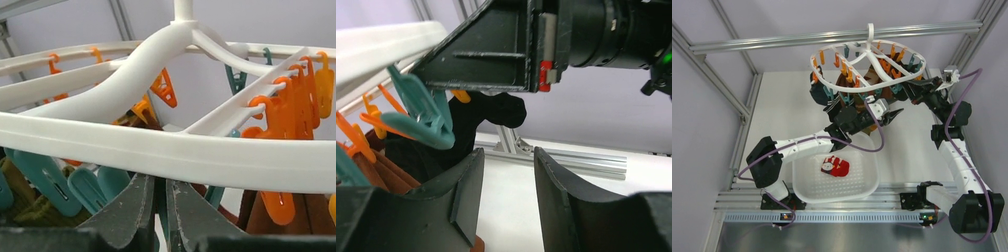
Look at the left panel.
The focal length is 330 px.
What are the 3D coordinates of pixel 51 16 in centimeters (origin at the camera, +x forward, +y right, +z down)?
(83.4, -29.5, -27.7)

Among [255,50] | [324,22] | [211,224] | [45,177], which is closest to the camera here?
[211,224]

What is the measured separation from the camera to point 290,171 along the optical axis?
0.101 metres

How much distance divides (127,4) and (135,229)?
35.83 inches

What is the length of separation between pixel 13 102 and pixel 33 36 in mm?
678

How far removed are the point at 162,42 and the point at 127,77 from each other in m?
0.049

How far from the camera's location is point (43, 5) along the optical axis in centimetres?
46.6

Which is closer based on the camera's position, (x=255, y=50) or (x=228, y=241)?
(x=228, y=241)

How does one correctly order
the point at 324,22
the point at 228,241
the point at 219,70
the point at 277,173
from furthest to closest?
the point at 219,70, the point at 324,22, the point at 277,173, the point at 228,241

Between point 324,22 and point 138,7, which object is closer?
point 324,22

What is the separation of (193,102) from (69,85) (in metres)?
0.666

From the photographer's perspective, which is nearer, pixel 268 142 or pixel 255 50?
pixel 268 142

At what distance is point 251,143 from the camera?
0.103 metres

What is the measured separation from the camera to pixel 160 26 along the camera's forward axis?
842 millimetres

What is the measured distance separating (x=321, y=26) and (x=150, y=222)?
0.535 meters

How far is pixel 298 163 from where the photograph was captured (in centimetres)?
10.1

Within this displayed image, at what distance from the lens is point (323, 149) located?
10.1cm

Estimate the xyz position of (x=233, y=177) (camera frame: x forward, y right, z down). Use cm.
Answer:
(10.5, 2.1, 1.6)

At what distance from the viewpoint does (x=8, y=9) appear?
59.6cm

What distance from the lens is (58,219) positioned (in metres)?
0.184

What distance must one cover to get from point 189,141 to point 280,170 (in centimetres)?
3.0

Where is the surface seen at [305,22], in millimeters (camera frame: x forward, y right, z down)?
(537, 225, -170)

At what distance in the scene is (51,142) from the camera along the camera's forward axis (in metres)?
0.133
